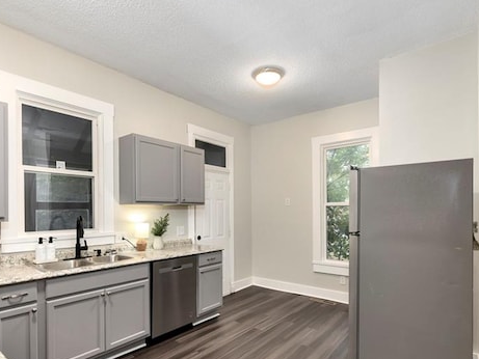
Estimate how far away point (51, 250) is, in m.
2.580
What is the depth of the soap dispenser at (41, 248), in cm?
252.6
